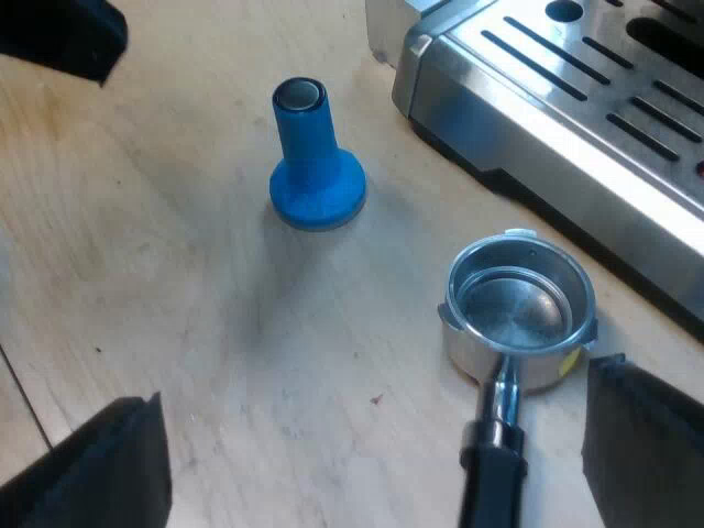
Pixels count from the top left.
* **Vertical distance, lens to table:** 275 mm
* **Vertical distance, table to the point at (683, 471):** 194 mm
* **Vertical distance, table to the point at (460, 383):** 0 mm
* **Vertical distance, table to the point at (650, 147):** 56 mm
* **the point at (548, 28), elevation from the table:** 57 mm
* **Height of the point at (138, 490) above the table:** 183 mm
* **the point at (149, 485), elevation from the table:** 179 mm
